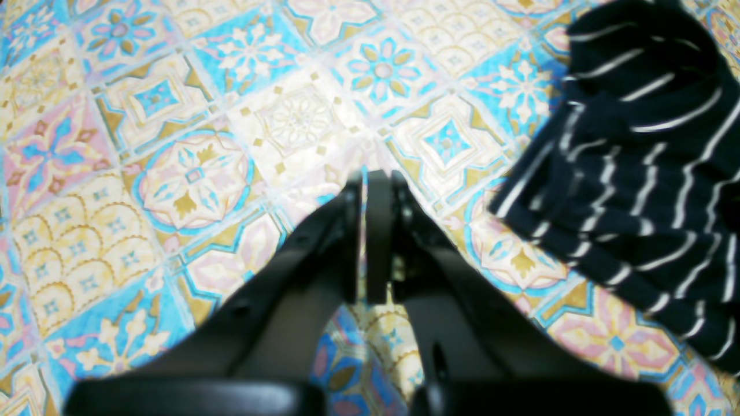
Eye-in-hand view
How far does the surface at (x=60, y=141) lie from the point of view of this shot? Around 0.247 m.
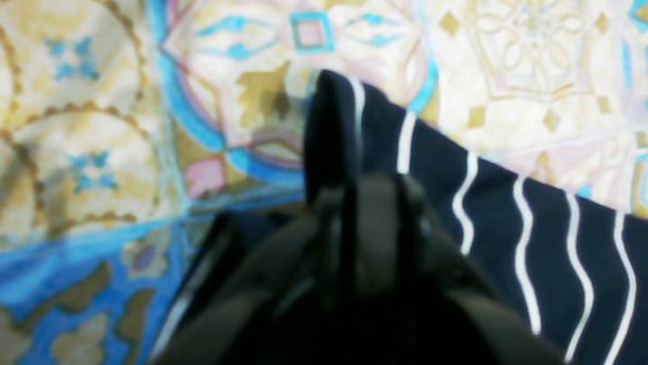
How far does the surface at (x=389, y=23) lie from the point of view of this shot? Around 0.161 m.
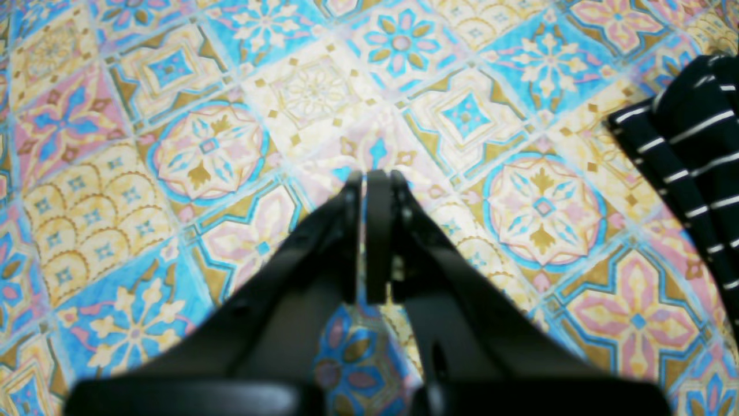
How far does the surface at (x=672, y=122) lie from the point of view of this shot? Around 0.217 m.
